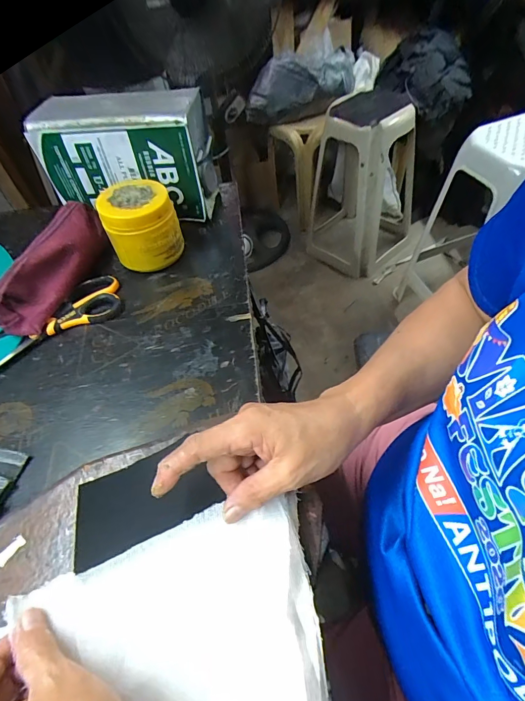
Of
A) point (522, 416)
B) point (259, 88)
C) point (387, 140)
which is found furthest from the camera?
point (259, 88)

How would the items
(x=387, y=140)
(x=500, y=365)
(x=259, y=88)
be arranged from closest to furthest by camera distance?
(x=500, y=365)
(x=387, y=140)
(x=259, y=88)

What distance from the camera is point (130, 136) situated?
0.507 meters

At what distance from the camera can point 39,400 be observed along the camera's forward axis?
16.49 inches

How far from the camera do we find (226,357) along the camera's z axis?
0.430 metres

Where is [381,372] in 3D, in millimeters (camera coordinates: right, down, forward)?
(97, 18, 309)

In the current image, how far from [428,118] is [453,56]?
18.6cm

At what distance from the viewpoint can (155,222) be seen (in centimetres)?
47.8

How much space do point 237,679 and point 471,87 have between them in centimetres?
178.7

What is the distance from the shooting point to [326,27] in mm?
1323

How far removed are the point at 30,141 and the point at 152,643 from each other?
62.2cm

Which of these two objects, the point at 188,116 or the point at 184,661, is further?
the point at 188,116

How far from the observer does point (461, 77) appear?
4.353 feet

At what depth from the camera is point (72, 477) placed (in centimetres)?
33.7

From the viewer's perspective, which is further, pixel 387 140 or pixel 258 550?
pixel 387 140

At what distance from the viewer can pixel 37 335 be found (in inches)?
18.39

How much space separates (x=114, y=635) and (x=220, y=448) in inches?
5.50

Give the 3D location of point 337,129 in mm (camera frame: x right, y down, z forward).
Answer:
(231, -680, 1164)

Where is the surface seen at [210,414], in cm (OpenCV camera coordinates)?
(-5.3, 6.5, 38.5)

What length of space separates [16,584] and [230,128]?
146.5 centimetres

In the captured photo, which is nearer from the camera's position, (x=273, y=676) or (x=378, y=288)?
(x=273, y=676)

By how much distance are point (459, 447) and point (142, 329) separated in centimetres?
36.8

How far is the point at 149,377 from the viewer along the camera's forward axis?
16.63 inches
